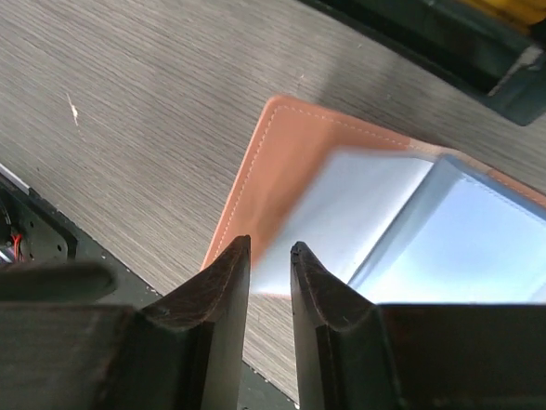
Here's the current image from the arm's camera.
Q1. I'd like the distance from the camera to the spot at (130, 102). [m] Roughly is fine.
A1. 0.24

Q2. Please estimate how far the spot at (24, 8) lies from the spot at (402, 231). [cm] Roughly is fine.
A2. 30

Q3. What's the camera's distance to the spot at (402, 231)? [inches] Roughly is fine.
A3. 7

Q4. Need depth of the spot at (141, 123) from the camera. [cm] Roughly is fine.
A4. 24

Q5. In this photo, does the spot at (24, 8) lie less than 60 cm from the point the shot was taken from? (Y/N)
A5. Y

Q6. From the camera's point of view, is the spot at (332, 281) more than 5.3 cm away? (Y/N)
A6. Y

